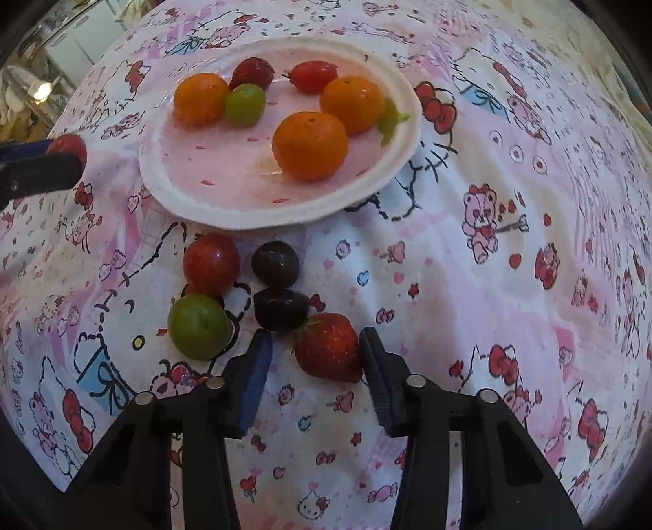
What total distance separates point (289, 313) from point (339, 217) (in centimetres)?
5.7

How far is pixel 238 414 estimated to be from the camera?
64mm

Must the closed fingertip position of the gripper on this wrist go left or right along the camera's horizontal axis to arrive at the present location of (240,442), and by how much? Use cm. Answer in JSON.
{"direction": "left", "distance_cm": 4.0}

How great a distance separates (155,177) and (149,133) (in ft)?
0.158

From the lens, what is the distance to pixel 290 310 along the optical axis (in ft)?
0.377

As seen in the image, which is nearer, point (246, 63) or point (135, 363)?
point (135, 363)

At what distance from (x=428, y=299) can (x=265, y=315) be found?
7.8 centimetres

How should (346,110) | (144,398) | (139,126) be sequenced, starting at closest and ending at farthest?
(144,398)
(346,110)
(139,126)

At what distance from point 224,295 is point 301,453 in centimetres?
9.3

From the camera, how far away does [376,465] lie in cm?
9.7

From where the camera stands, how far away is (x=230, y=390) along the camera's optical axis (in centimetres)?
7.2

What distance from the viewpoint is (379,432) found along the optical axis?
0.103 meters

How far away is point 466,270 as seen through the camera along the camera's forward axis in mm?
123

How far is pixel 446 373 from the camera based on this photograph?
101 millimetres

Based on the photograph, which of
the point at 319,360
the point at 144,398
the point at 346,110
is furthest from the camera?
the point at 346,110

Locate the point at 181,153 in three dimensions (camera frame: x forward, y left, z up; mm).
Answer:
(151, 99, 87)

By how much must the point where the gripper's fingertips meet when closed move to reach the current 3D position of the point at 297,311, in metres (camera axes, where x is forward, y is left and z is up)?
(-0.013, 0.010, 0.018)

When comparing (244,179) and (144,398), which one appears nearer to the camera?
(144,398)

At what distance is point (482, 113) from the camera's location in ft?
0.454

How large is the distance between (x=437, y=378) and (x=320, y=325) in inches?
2.49

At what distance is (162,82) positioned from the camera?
0.170m

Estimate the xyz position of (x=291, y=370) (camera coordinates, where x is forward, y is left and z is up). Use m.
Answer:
(0.116, 0.012, -0.048)

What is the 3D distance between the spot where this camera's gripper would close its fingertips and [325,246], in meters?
0.050

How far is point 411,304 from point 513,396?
0.274ft

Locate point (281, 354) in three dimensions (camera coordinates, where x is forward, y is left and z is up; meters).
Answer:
(0.119, 0.017, -0.041)

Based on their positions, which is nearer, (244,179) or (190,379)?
(190,379)

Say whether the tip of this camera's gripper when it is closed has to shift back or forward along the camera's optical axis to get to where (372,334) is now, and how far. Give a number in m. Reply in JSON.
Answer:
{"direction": "back", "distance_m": 0.023}
